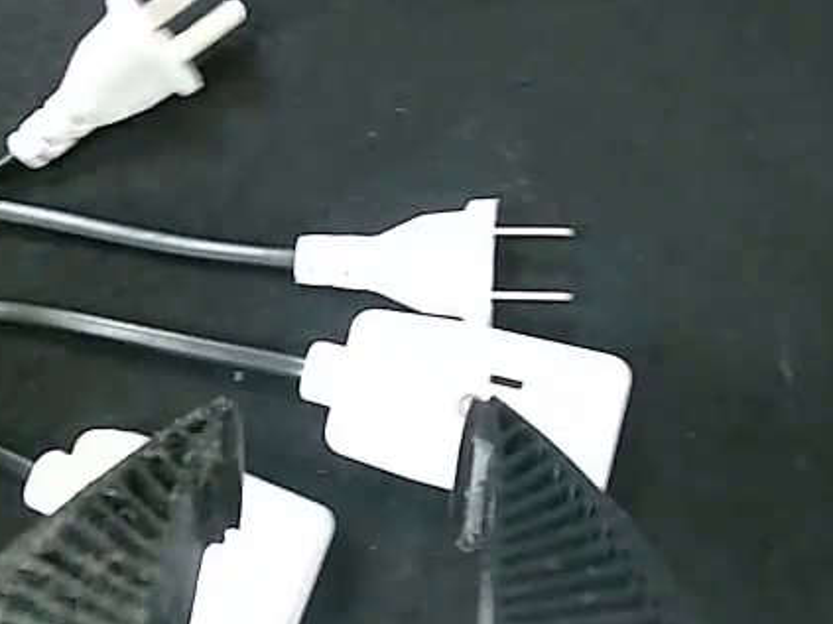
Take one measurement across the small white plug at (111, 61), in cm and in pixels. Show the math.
Real span: about 1.9 cm
Opposite edges: (82, 40), (164, 98)
Apparent span = sqrt((164 - 82)^2 + (98 - 40)^2) = 100 px
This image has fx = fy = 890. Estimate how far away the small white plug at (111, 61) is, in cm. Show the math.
Depth = focal length * real span / apparent span = 890 * 1.9 / 100 = 16.9 cm
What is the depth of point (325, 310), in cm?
18.0
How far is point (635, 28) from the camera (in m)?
0.18
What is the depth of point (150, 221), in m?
0.19
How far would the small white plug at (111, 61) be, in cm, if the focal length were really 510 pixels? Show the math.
Depth = focal length * real span / apparent span = 510 * 1.9 / 100 = 9.7 cm
